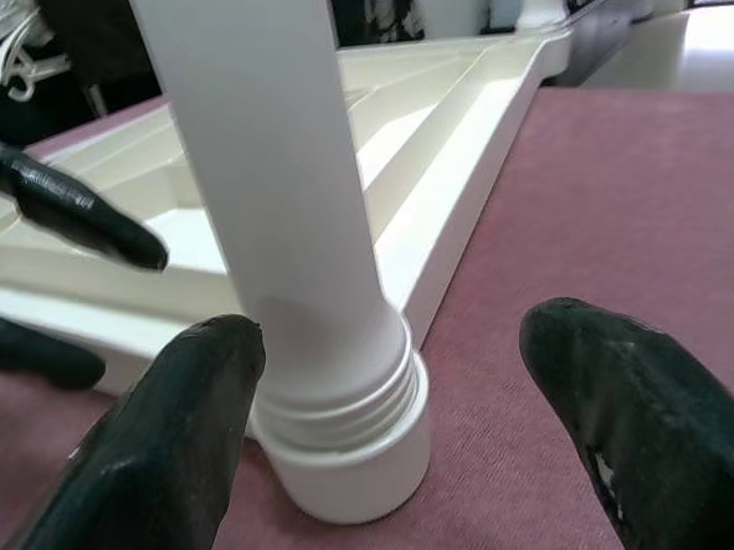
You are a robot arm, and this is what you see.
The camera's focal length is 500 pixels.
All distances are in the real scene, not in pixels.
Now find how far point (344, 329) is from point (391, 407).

Best guess: 0.028 m.

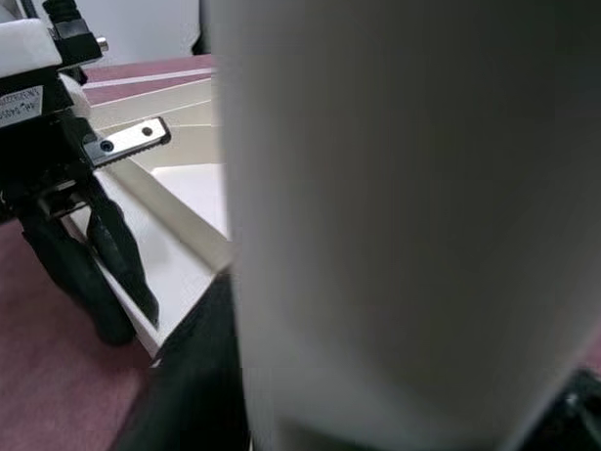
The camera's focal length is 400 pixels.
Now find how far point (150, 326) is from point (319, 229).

Best guess: 0.138 m.

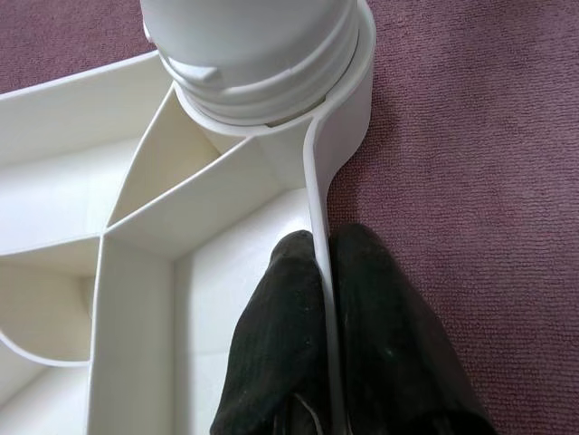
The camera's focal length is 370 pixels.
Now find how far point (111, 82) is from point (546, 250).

Best guess: 0.158 m.

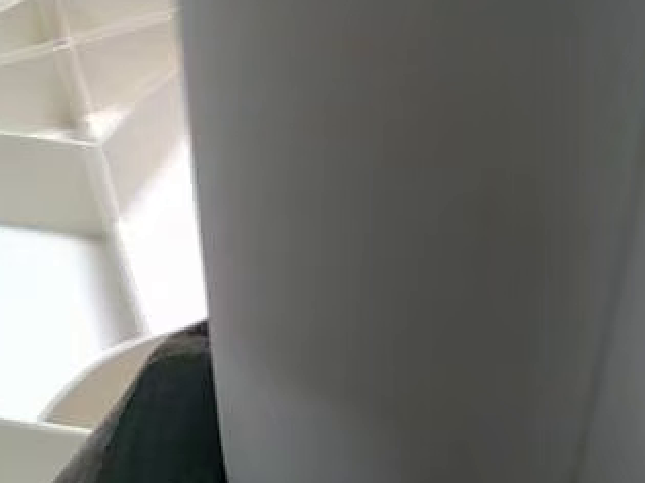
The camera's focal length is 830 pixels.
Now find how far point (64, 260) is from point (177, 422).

Best guess: 0.187 m.

